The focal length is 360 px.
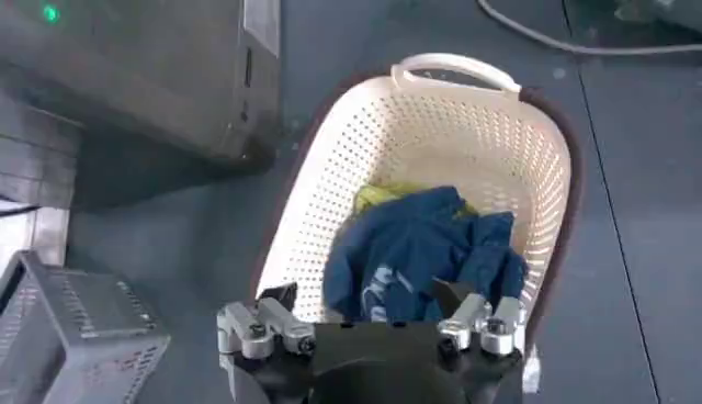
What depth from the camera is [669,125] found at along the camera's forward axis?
0.547 m

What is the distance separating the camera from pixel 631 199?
1.800ft

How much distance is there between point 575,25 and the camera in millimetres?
642

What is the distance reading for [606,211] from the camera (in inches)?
21.97

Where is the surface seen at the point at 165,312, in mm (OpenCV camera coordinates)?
(-432, 244, 831)

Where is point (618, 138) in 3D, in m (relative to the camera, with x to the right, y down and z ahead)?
(0.424, -0.108, 0.572)

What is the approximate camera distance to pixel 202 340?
2.526 ft

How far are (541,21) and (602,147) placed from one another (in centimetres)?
27.2

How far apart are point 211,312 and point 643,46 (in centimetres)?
94.0

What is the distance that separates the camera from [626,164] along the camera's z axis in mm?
561

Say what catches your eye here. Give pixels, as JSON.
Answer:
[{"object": "dark blue garment", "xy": [423, 262]}]

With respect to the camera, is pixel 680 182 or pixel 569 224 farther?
pixel 680 182

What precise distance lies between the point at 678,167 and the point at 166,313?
3.301 ft

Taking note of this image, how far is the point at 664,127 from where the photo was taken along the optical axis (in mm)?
549

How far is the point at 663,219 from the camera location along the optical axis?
528 mm

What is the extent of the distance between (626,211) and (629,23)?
0.323 meters
